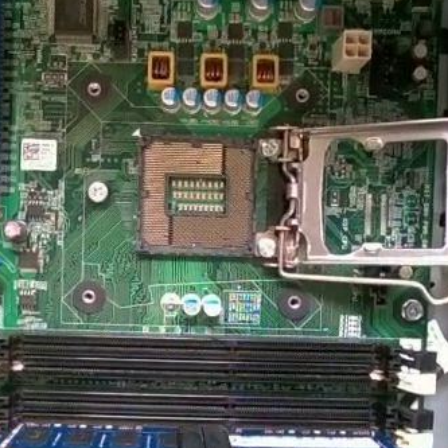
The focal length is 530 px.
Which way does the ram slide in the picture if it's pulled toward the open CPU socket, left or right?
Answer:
Right.
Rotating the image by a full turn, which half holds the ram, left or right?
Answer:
Left.
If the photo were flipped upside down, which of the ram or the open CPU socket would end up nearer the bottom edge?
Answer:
The open CPU socket.
